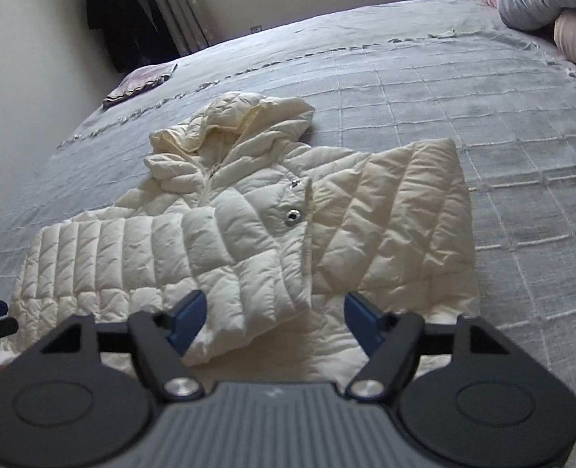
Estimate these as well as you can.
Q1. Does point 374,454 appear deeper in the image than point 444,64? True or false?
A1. false

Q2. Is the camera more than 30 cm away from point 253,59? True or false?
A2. true

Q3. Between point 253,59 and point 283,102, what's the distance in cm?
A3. 55.3 cm

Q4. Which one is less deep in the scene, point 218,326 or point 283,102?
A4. point 218,326

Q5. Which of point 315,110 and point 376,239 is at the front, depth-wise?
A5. point 376,239

